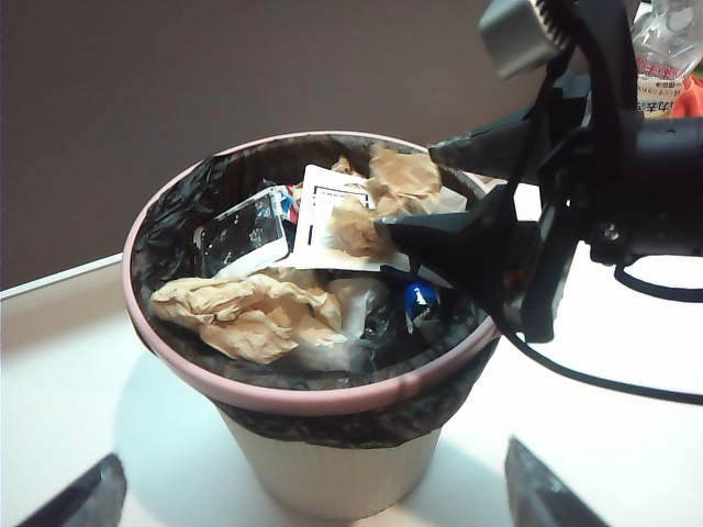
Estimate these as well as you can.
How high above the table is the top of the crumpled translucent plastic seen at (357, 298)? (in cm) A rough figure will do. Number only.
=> 24
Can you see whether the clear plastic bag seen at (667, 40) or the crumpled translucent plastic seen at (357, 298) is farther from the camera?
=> clear plastic bag
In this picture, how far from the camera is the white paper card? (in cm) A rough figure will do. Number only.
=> 38
